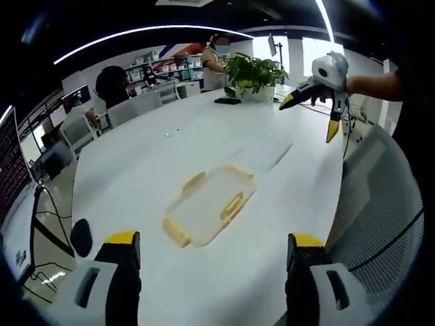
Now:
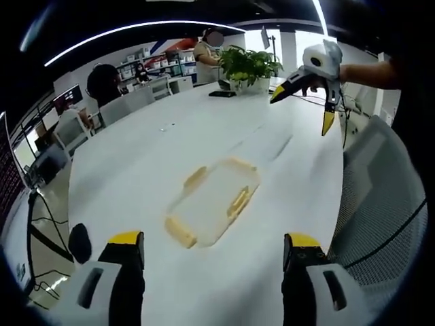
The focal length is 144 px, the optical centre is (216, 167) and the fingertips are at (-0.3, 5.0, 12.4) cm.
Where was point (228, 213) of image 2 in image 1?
[222, 217]
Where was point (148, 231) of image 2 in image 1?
[144, 231]
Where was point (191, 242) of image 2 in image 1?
[185, 241]
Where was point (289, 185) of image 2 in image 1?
[286, 192]
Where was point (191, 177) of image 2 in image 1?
[189, 182]
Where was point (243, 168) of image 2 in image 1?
[240, 175]
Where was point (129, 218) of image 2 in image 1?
[130, 217]
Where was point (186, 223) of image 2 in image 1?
[181, 225]
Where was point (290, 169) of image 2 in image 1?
[289, 176]
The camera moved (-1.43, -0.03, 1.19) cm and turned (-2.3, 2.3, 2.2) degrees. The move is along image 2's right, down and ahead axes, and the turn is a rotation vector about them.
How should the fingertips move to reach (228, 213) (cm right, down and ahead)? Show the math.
Match in image 1: (222, 217)
Lens distortion: small
Corrected for the turn = (222, 217) rotated by (2.3, -2.3, -2.2) degrees = (218, 210)
Parallax in x = 218 - 228 = -10 px
Pixels from centre = 218 - 216 = 2 px
Depth = (focal length × move right - pixels from centre × move ahead) / parallax = (144 × (-1.43) - 2 × 1.19) / (-10) = (-205.92 - 2.38) / (-10) = -208.3 / (-10) = 20.8 cm
Right of the camera ≈ 1.9 cm
Down from the camera ≈ 6.9 cm
From the fingertips = (right, down, depth) - fingertips = (1.9, 6.9, 20.8) - (-0.3, 5.0, 12.4) = (2.2, 1.9, 8.4) cm
Between the fingers? no
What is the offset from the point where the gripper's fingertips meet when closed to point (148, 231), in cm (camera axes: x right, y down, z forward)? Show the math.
Match in image 1: (144, 231)
Lens distortion: too large to triangulate
Estimated depth ≈ 21.3 cm
Right of the camera ≈ -11.7 cm
Down from the camera ≈ 11.0 cm
From the fingertips = (right, down, depth) - fingertips = (-11.7, 11.0, 21.3) - (-0.3, 5.0, 12.4) = (-11.4, 6.0, 8.9) cm
Between the fingers? no
